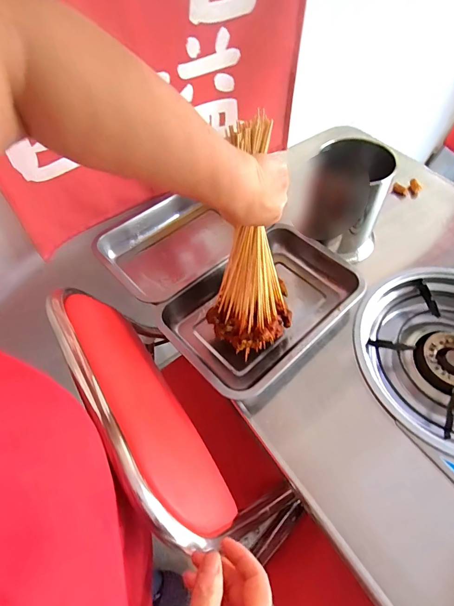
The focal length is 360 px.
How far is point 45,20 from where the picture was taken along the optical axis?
0.204m

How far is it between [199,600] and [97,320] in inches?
16.10

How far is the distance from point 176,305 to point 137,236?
7.99 inches

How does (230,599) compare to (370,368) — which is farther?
(370,368)

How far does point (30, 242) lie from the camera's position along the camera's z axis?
629 millimetres

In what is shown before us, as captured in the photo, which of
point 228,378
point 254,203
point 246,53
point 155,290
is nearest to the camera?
point 254,203

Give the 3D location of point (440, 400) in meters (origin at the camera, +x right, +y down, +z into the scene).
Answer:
(0.336, 0.154, 0.560)

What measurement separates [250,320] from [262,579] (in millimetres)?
304

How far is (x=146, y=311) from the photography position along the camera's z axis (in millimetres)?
952

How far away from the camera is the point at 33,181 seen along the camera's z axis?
582 mm

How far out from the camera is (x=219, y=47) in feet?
2.012

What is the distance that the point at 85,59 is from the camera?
0.722ft

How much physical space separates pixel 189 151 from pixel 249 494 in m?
0.689

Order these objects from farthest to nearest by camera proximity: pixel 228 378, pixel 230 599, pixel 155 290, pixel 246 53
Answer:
pixel 155 290
pixel 246 53
pixel 228 378
pixel 230 599

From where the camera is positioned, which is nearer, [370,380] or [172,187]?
[172,187]

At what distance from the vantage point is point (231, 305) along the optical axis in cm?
51.2

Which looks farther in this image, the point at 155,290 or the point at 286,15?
the point at 155,290

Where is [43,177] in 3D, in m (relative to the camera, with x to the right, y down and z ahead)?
(-0.306, -0.209, 0.595)

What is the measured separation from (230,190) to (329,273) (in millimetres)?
365

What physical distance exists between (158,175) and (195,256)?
68.9 cm

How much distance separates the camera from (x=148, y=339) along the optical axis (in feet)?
2.633

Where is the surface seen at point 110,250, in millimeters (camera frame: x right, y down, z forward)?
(-225, -101, 686)

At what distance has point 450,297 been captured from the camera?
641 millimetres
